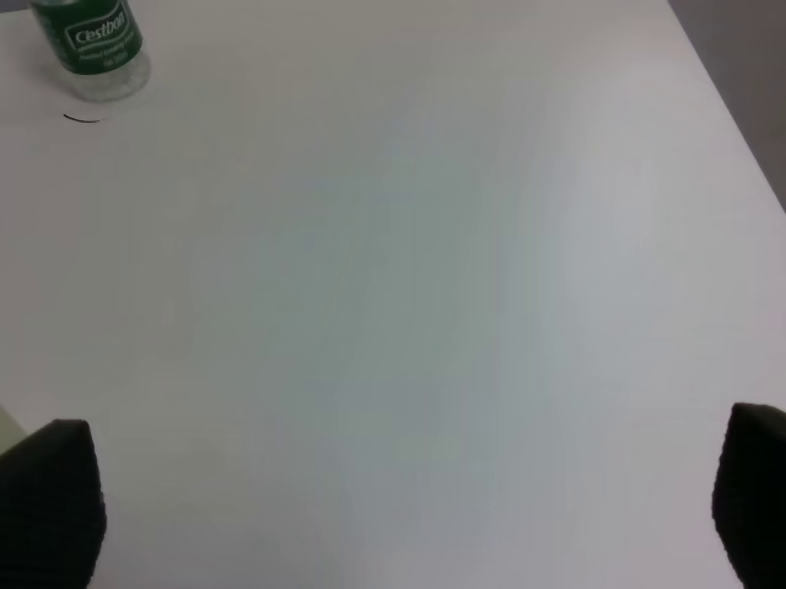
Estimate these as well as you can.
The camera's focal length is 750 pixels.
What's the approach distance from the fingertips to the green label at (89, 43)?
~38 centimeters
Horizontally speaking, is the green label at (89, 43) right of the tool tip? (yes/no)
no
